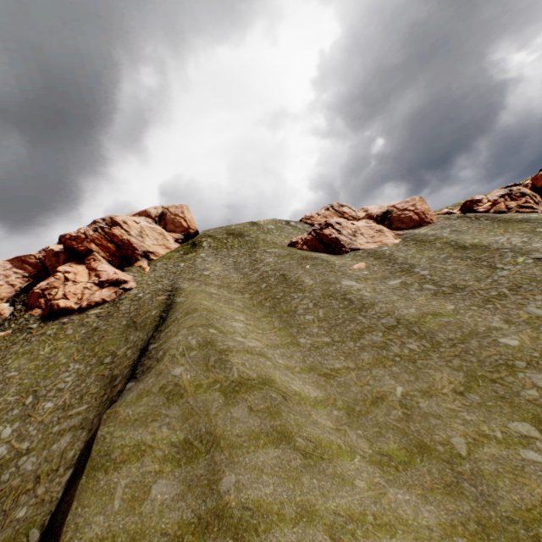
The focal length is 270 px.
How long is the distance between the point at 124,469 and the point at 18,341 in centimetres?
3456

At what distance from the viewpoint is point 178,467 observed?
474 inches

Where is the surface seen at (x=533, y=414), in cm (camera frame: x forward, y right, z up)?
(1405, 1359, -744)

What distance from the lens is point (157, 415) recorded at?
14.2m

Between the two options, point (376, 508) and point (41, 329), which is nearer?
point (376, 508)

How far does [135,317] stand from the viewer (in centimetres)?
3450

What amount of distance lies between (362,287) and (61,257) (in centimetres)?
4910

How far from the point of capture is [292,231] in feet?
209

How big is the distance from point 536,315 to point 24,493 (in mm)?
37151

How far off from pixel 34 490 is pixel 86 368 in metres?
12.2

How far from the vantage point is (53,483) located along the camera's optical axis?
1686 cm

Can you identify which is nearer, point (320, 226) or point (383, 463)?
point (383, 463)

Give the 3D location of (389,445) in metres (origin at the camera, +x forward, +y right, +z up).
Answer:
(13.70, 5.97, -8.84)

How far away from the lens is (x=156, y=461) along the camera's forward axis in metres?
12.2

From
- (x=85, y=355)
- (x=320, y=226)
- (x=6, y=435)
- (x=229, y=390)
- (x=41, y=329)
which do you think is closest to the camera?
(x=229, y=390)

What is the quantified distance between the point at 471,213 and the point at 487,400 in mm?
37368

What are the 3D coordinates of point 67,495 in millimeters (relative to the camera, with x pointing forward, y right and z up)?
(11977, -9001, -9937)

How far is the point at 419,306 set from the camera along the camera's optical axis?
2475 cm

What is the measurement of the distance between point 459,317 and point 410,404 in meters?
10.5

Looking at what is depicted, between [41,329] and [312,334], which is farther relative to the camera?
[41,329]

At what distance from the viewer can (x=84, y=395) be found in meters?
24.1

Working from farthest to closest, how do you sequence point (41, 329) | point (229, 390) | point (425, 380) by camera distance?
1. point (41, 329)
2. point (425, 380)
3. point (229, 390)

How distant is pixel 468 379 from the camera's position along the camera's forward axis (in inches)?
663
